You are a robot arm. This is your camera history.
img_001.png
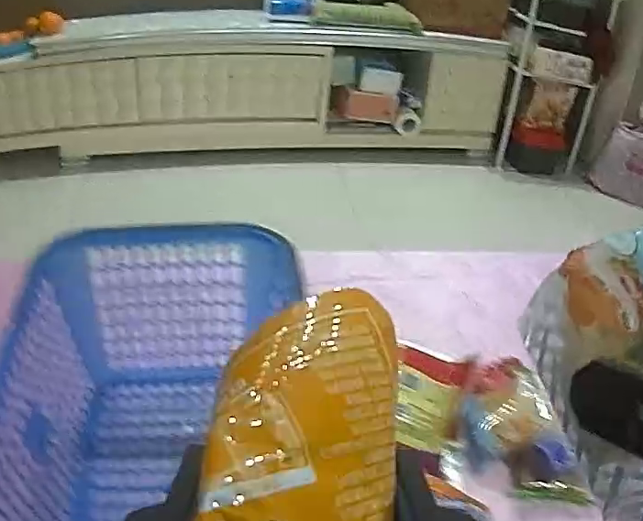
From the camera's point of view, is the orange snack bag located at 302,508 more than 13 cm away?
No
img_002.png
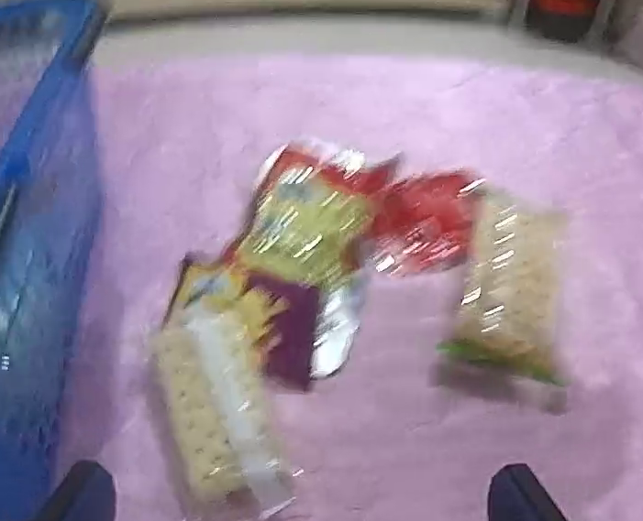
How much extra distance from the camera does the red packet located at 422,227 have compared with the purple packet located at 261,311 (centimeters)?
Around 4.9 cm
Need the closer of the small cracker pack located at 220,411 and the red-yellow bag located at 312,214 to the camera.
The small cracker pack
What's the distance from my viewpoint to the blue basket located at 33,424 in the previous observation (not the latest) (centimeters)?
Around 27.1 cm
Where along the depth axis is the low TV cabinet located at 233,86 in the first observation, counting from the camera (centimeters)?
Around 154.2 cm
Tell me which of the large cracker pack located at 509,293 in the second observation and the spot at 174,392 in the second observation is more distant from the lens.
The large cracker pack located at 509,293 in the second observation
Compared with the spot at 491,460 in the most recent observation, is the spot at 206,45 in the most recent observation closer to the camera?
No
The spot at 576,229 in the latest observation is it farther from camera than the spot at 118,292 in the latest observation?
Yes
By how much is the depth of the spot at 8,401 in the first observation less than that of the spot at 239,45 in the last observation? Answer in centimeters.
108.4 cm
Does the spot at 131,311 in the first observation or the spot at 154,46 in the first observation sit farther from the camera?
The spot at 154,46 in the first observation
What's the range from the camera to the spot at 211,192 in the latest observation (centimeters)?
Around 31.4 cm
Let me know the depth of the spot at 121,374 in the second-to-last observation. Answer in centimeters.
Around 41.3 cm
